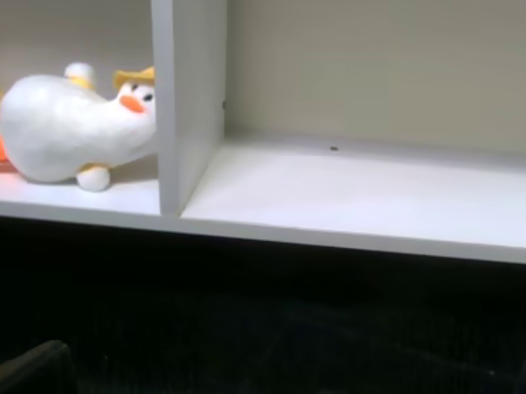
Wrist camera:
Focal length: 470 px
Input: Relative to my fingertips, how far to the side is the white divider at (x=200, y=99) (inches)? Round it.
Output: left by 3
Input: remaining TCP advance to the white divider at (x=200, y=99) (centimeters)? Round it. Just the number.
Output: 27
